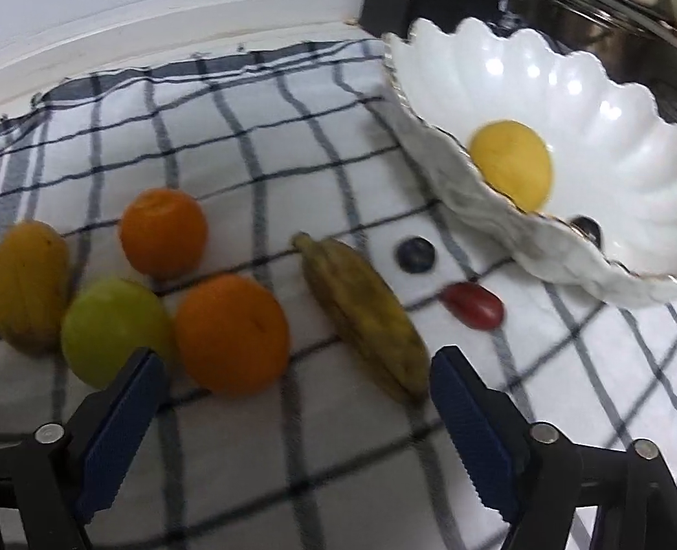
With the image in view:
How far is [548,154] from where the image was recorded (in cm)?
18.7

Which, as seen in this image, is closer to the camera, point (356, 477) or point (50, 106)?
point (356, 477)

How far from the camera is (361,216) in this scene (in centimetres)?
22.6

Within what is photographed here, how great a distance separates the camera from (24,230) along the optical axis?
0.16 meters

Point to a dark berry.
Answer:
(587, 228)

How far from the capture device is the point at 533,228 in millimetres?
147

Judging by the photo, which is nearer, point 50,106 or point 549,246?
point 549,246

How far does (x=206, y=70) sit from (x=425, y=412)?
0.33m

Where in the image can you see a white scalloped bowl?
(613,160)

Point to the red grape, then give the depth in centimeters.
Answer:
[474,305], 18.2 centimeters

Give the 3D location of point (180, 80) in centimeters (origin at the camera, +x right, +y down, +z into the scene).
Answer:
(-13.9, -17.4, 30.8)

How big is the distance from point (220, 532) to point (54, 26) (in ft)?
1.55

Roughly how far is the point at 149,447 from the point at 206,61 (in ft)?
1.09

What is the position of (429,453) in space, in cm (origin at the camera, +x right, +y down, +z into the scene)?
(3.9, 7.4, 15.2)

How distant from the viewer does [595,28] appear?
1.111ft

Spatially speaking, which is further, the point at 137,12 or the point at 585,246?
the point at 137,12

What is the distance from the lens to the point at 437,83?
278 mm

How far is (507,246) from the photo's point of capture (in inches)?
7.31

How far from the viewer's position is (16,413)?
0.14 m

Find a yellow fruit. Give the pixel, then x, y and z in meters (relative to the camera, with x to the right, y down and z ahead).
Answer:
(512, 166), at (0.090, -0.053, 0.185)

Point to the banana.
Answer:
(364, 314)

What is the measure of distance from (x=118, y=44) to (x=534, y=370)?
0.47 m
